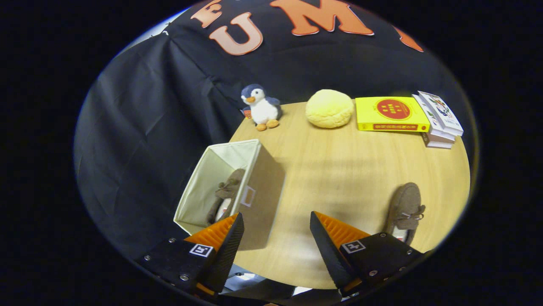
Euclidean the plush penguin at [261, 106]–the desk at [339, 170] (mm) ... 406
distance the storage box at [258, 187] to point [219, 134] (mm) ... 837
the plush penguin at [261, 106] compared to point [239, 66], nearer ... plush penguin at [261, 106]
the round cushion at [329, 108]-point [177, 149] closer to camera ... round cushion at [329, 108]
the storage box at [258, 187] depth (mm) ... 280
